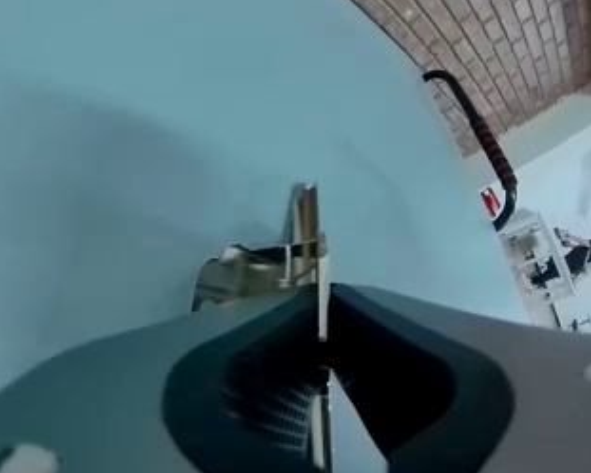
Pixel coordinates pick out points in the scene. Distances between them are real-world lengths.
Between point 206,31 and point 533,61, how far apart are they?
1.192 meters

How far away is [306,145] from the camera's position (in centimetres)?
21.2

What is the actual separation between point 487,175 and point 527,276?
291.4cm

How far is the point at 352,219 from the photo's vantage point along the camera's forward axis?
0.722 ft

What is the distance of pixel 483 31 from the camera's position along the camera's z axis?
59.6cm

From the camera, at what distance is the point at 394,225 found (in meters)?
0.261

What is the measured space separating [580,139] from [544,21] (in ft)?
2.572

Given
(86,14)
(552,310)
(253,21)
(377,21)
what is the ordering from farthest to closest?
(552,310) → (377,21) → (253,21) → (86,14)

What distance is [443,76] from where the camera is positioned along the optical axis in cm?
63.0

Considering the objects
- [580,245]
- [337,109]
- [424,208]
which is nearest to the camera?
[337,109]

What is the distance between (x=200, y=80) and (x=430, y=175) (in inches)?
13.46

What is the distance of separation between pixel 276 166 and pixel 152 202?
85 millimetres

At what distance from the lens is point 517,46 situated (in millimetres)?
648

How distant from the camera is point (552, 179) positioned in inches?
54.67

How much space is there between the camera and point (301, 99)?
22.8 cm

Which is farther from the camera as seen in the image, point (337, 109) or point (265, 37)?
point (337, 109)

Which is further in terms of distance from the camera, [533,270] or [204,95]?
[533,270]

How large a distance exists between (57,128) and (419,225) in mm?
309

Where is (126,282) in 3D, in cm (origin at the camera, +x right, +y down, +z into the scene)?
(-6.5, 2.0, 10.9)

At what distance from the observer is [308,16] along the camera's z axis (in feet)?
1.010

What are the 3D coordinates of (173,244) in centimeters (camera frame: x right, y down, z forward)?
(-5.3, 0.5, 12.6)

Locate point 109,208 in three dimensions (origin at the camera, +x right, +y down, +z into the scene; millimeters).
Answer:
(-77, -8, 110)

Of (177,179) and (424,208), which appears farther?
(424,208)
